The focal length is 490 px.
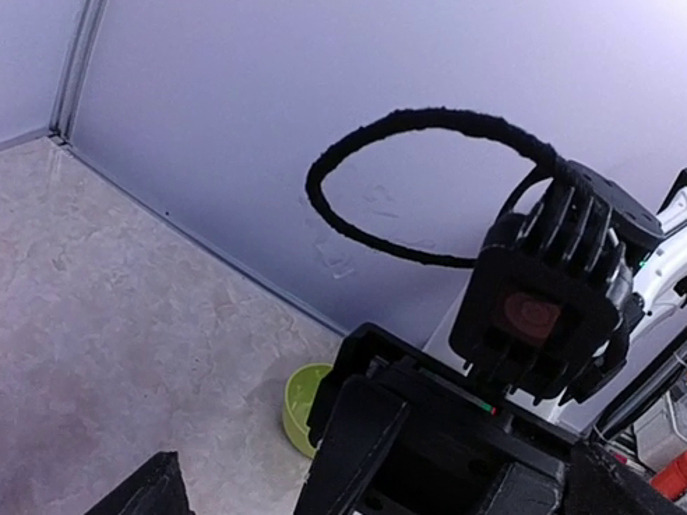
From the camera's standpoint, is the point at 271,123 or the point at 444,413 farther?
the point at 271,123

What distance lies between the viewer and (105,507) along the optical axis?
7.2 cm

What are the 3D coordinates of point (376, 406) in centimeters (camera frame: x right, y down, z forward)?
(0.9, 4.4, 14.2)

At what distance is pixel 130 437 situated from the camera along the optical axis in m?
0.40

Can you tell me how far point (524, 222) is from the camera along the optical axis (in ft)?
0.32

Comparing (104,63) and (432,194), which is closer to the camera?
(432,194)

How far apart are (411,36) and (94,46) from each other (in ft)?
1.67

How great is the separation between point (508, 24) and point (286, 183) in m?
0.36

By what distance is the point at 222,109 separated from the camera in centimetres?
66.0

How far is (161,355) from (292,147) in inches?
12.74

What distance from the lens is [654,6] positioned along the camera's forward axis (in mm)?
441

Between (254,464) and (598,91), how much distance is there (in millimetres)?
556

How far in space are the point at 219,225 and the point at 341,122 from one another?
0.834ft

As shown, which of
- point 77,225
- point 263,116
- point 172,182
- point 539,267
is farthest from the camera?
point 172,182

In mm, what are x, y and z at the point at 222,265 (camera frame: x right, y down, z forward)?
(-163, 12, 654)

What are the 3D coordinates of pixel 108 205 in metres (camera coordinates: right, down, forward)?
(-0.327, -0.069, 0.632)

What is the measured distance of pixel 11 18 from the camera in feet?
1.68

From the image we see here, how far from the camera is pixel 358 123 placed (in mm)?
613

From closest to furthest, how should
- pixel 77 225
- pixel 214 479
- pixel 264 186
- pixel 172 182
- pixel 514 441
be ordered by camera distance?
1. pixel 514 441
2. pixel 214 479
3. pixel 77 225
4. pixel 264 186
5. pixel 172 182

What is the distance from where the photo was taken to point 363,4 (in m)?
0.55

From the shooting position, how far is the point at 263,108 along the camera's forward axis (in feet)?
2.11

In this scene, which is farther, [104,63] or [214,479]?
[104,63]

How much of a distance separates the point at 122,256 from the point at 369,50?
39.8 centimetres
